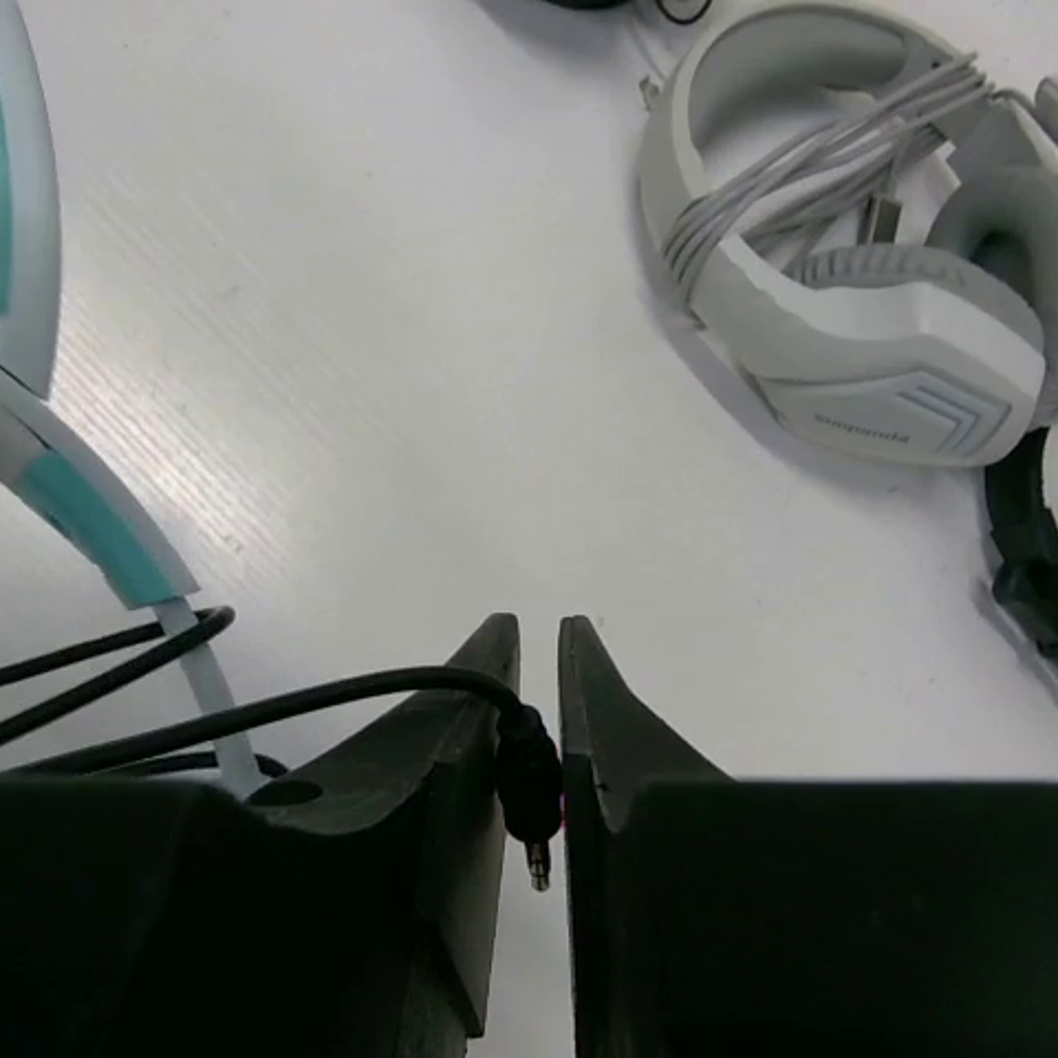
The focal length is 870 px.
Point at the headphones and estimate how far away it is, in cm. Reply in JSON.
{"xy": [907, 353], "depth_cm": 30.9}
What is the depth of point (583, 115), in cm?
37.5
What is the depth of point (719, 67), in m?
0.357
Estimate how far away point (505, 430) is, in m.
0.341
